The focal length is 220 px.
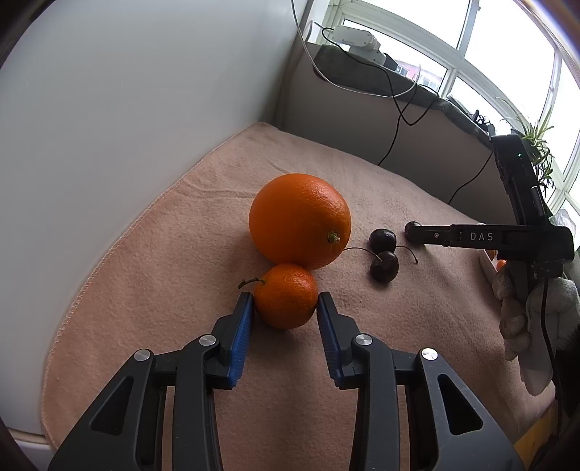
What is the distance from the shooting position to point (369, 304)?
0.148 metres

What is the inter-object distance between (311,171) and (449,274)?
0.678 feet

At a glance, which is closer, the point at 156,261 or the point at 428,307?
the point at 156,261

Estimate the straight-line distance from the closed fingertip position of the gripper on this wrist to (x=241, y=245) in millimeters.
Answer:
51

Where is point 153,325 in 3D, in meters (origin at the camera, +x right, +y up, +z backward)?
(-0.071, -0.045, -0.098)

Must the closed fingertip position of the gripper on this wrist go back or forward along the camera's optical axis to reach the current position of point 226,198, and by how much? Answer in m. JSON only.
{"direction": "forward", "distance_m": 0.057}

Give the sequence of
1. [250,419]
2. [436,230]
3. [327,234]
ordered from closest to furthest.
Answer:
[250,419]
[327,234]
[436,230]

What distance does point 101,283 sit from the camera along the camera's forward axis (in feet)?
0.317

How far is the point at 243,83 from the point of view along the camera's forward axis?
22.3cm

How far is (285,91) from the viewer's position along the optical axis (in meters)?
0.412

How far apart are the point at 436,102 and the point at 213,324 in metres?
0.555

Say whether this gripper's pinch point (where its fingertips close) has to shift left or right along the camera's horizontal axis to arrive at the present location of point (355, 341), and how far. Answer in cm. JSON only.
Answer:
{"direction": "right", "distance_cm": 2.6}

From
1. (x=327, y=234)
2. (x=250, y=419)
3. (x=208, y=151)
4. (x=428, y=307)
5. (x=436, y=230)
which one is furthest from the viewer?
(x=208, y=151)

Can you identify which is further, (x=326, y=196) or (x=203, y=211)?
(x=203, y=211)

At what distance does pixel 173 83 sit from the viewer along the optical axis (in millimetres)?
110

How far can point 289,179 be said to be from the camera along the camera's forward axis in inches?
5.03

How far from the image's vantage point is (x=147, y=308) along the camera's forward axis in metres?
0.103

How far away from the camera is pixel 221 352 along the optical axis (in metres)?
0.070

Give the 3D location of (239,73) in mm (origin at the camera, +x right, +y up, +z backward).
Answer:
(-53, 191, -197)

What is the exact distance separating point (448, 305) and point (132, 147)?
0.280 meters

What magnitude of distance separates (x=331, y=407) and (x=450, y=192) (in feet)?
1.910

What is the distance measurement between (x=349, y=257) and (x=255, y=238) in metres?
0.084

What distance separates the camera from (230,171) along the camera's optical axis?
0.714 ft

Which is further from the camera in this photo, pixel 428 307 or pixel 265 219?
pixel 428 307

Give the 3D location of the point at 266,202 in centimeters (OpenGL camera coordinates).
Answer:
(-1.1, 2.2, -12.6)

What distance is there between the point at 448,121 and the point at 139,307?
604 millimetres

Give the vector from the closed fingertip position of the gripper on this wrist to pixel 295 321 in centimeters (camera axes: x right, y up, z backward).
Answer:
(0.5, -0.6, 2.3)
